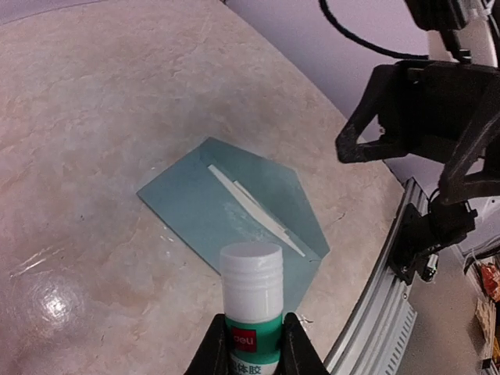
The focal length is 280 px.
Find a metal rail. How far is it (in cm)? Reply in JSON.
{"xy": [375, 313], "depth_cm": 35.0}
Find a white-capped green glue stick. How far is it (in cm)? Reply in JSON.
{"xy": [251, 285], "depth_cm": 7.6}
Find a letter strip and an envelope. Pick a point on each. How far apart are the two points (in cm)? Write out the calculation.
Letter strip: at (258, 209), depth ≈ 33.9 cm
Envelope: at (204, 206), depth ≈ 30.6 cm
Offset across the image ≈ 6.1 cm
Depth offset = 33.9 − 30.6 = 3.3 cm
Distance = √(offset across the image² + depth offset²) = √(6.1² + 3.3²) = 6.9 cm
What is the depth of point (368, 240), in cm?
42.1
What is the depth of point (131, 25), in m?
0.41
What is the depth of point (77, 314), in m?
0.19
